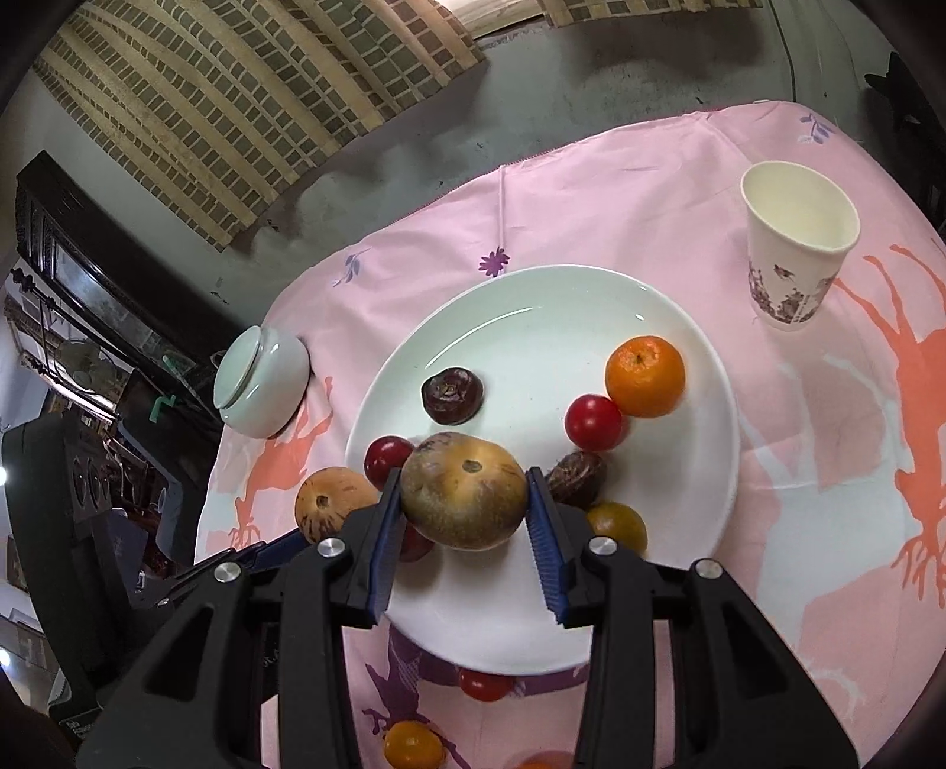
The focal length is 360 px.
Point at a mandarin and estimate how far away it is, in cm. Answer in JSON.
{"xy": [645, 376], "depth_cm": 16.8}
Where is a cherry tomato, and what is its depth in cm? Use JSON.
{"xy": [593, 422], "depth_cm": 18.0}
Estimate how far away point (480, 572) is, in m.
0.199
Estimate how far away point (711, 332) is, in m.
0.189
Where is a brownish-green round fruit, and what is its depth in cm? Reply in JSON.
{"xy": [465, 497], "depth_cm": 9.9}
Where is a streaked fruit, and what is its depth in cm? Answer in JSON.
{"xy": [331, 503], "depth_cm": 14.4}
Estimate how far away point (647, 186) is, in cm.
25.4
